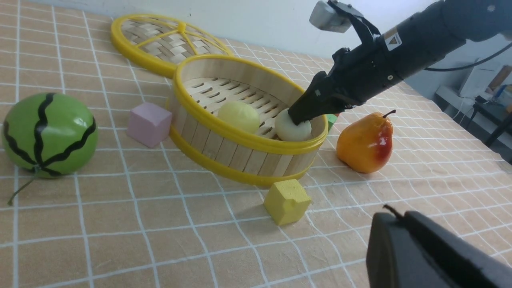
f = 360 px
**Would the yellow cube at <287, 202> be narrow enough for fingers opened to 10 cm?**
yes

**quick one: does the watermelon move right or left to get to the yellow cube at <287, 202>?**
right

**The watermelon remains still. In the picture, must the yellow cube at <287, 202> travel down or up to get to it?**
up

